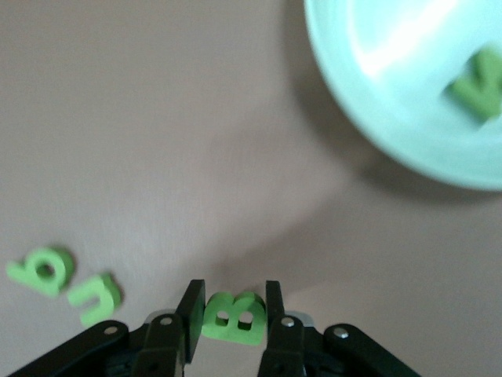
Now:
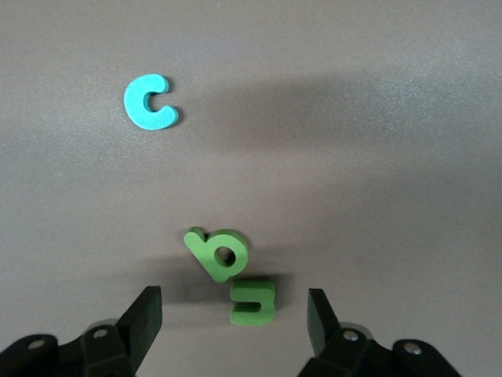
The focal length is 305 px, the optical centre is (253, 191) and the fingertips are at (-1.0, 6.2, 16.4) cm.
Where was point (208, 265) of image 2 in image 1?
[37, 287]
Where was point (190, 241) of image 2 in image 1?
[14, 274]
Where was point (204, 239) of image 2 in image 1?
[23, 267]
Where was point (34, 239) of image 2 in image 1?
out of view
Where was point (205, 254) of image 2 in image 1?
[30, 279]
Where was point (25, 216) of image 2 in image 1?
out of view
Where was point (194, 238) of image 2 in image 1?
[16, 271]
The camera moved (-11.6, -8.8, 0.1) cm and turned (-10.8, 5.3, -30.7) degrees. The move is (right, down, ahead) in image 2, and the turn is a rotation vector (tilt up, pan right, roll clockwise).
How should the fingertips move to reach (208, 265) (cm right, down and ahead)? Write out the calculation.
Match in image 1: (37, 287)
Lens distortion: small
Without the rotation = (37, 287) rotated by (10.8, -5.3, 30.7) degrees = (-12, 96)
Disparity in x = -12 − 208 = -220 px
Pixels from centre = -12 − 253 = -265 px
Depth = (focal length × move right − pixels from centre × move ahead) ÷ disparity = (305 × (-11.6) − (-265) × 0.1) ÷ (-220) = (-3538 − (-26.5)) ÷ (-220) = -3511.5 ÷ (-220) = 16.0 cm
Right of the camera = (x − centre x) × depth ÷ focal length = (208 − 253) × 16.0 ÷ 305 = -2.4 cm
Down from the camera = (y − centre y) × depth ÷ focal length = (265 − 191) × 16.0 ÷ 305 = 3.9 cm
From the fingertips = (right, down, depth) − fingertips = (-2.4, 3.9, 16.0) − (-1.0, 6.2, 16.4) = (-1.4, -2.3, -0.4) cm
Would the fingertips close on that exact spot? no
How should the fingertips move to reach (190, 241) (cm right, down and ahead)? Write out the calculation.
Match in image 1: (14, 274)
Lens distortion: small
Without the rotation = (14, 274) rotated by (10.8, -5.3, 30.7) degrees = (-31, 70)
Disparity in x = -31 − 190 = -221 px
Pixels from centre = -31 − 253 = -284 px
Depth = (focal length × move right − pixels from centre × move ahead) ÷ disparity = (305 × (-11.6) − (-284) × 0.1) ÷ (-221) = (-3538 − (-28.4)) ÷ (-221) = -3509.6 ÷ (-221) = 15.9 cm
Right of the camera = (x − centre x) × depth ÷ focal length = (190 − 253) × 15.9 ÷ 305 = -3.3 cm
Down from the camera = (y − centre y) × depth ÷ focal length = (241 − 191) × 15.9 ÷ 305 = 2.6 cm
From the fingertips = (right, down, depth) − fingertips = (-3.3, 2.6, 15.9) − (-1.0, 6.2, 16.4) = (-2.3, -3.6, -0.5) cm
Would the fingertips close on that exact spot? no
